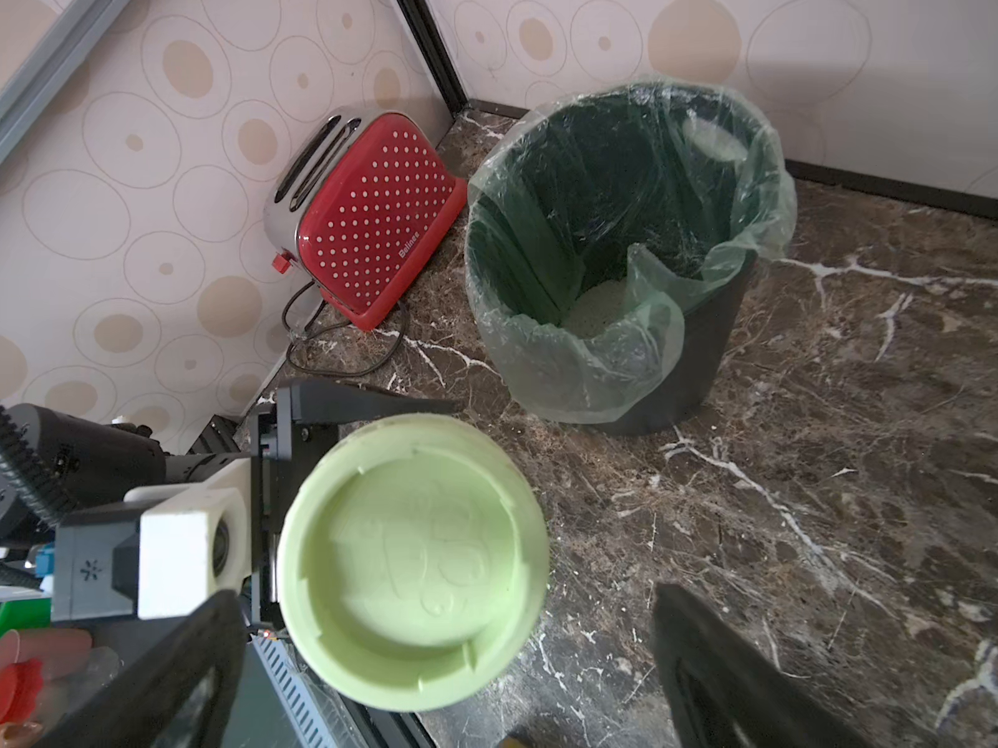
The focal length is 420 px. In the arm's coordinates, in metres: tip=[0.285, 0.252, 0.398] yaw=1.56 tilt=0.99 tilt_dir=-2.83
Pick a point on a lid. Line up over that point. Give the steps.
Lid: pixel (413, 570)
Spot straight below the gripper: (498, 605)
Gap right in the image ≈ -0.021 m
Gap up in the image ≈ 0.009 m
Image right, in the arm's axes = (cos(yaw), sin(yaw)) = (cos(1.56), sin(1.56)) = (0.011, 1.000)
Image up, in the arm's axes = (-sin(yaw), cos(yaw)) = (-1.000, 0.011)
Move = gap right × image right + gap up × image up = -0.021 × (0.011, 1.000) + 0.009 × (-1.000, 0.011) = (-0.009, -0.021) m
Goal = tip + move = (0.285, 0.252) + (-0.009, -0.021) = (0.276, 0.231) m
Distance to move = √((-0.009)² + (-0.021)²) = 0.023 m
Lined up to begin with (within 0.02 m)? 0.023 ≥ 0.02, so no
